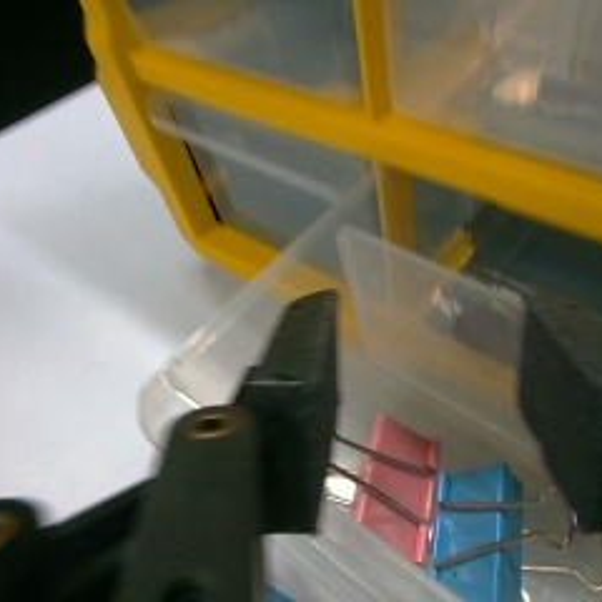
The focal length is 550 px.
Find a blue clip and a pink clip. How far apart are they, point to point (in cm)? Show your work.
Blue clip: at (480, 575), depth ≈ 14.9 cm
Pink clip: at (402, 482), depth ≈ 17.6 cm
Gap in the image plane ≈ 2.6 cm
Depth gap = 17.6 - 14.9 = 2.7 cm
Straight-line distance = sqrt(gap in the image plane^2 + depth gap^2) = sqrt(2.6^2 + 2.7^2) = 3.7 cm
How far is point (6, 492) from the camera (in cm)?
22.7
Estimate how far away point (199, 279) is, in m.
0.298
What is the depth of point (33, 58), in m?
0.466
